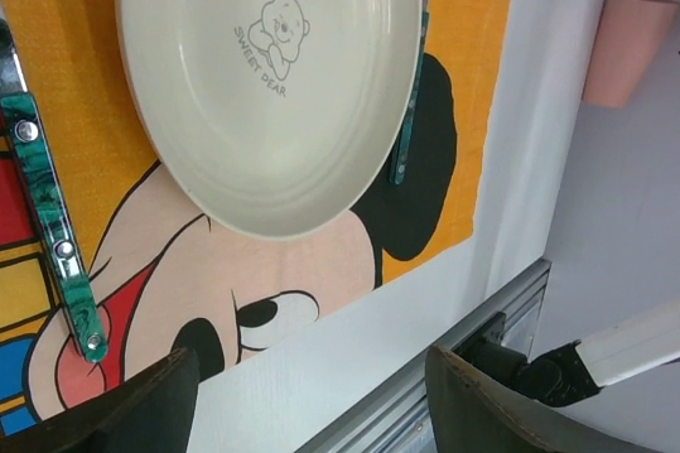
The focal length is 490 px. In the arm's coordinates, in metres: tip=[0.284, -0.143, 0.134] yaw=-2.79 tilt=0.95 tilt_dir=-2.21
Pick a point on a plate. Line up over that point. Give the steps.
Plate: at (270, 95)
Going straight down, the gripper lands at: (111, 272)
Error right in the image ≈ 0.097 m
Error up in the image ≈ 0.072 m
Image right, in the arm's axes = (cos(yaw), sin(yaw)) = (cos(-2.79), sin(-2.79)) = (-0.939, -0.344)
Image up, in the arm's axes = (-sin(yaw), cos(yaw)) = (0.344, -0.939)
Move = error right * image right + error up * image up = 0.097 * (-0.939, -0.344) + 0.072 * (0.344, -0.939) = (-0.066, -0.101) m
Target = tip + move = (0.284, -0.143) + (-0.066, -0.101) = (0.218, -0.244) m
Distance to move = sqrt((-0.066)^2 + (-0.101)^2) = 0.121 m
Already lined up (within 0.02 m)? 0.121 >= 0.02, so no
